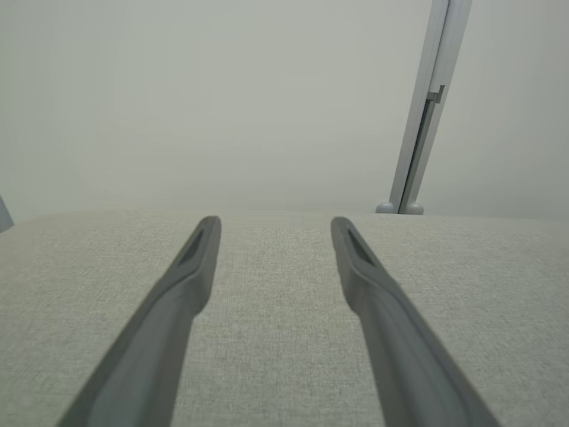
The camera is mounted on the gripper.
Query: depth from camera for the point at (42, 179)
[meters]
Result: 0.691 meters
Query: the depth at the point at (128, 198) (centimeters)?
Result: 70.9 centimeters
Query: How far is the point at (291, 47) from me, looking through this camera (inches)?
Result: 21.1 inches
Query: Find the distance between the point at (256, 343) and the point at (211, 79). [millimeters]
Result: 524 millimeters
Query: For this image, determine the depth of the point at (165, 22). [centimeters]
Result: 52.0 centimeters
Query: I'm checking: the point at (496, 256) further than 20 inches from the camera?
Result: no
